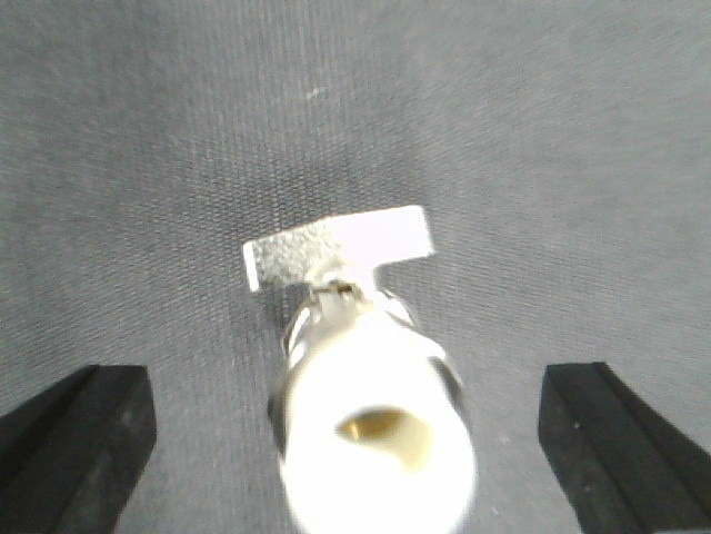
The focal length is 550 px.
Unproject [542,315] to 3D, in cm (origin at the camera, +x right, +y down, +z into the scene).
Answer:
(7.0, 2.5, 19.2)

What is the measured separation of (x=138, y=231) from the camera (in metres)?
0.180

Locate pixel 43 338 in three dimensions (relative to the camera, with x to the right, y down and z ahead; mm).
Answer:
(-98, 31, 181)

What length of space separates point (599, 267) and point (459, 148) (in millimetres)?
65

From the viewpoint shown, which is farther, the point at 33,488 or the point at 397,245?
the point at 397,245

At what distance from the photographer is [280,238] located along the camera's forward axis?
0.138m

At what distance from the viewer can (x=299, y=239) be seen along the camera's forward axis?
0.136m

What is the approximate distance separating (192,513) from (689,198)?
20.4cm

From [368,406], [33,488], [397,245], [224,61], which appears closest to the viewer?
[33,488]

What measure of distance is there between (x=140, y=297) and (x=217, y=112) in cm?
6.6

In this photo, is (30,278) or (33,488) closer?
(33,488)

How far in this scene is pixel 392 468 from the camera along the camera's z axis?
0.328ft

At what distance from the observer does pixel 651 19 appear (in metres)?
0.187

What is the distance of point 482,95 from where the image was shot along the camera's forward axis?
18.5 centimetres

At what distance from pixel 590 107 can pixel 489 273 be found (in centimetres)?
6.6

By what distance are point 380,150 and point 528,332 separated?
8.2cm

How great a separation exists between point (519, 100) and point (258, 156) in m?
0.090

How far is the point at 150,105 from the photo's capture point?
177 millimetres

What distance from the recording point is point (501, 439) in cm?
19.4

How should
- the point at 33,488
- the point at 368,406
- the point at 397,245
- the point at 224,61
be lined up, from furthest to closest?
the point at 224,61, the point at 397,245, the point at 368,406, the point at 33,488

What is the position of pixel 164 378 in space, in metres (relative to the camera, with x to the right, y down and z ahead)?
(-0.060, 0.046, 0.185)

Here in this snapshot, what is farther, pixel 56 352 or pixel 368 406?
pixel 56 352

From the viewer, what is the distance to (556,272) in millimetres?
191
